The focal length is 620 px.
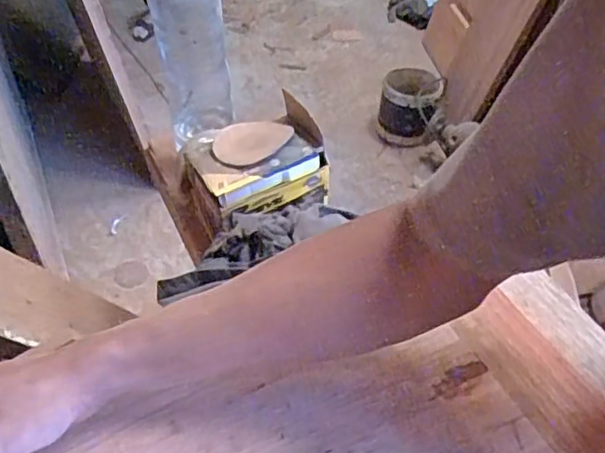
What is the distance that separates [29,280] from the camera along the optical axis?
2.493ft

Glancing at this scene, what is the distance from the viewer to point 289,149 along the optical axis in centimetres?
66.6

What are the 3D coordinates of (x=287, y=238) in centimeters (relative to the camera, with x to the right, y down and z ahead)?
(-1.5, 1.1, 59.6)

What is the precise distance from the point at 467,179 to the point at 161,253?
155.7cm

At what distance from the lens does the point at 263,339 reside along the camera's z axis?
40.1 centimetres

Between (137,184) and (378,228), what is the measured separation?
1690 millimetres

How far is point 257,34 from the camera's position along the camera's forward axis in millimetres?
2692

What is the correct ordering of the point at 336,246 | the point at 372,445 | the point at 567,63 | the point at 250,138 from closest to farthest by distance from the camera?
the point at 567,63
the point at 336,246
the point at 372,445
the point at 250,138

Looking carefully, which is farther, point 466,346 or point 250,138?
point 250,138

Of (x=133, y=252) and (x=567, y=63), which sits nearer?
(x=567, y=63)

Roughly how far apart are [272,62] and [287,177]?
1.962m

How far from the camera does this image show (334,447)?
428 millimetres

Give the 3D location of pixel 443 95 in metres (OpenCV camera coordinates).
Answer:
(0.454, -0.426, 2.036)

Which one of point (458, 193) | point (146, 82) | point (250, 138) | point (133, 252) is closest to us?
point (458, 193)

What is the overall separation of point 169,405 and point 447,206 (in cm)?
24.0

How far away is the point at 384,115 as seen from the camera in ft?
6.696

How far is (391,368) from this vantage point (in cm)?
47.0

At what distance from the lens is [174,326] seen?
0.395 m

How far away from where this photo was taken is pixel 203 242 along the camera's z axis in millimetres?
755

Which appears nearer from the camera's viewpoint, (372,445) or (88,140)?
(372,445)

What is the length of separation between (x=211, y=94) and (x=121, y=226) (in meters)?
1.189

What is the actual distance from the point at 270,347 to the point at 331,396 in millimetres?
79

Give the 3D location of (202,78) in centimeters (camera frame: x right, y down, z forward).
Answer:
(-12.4, -18.3, 75.2)
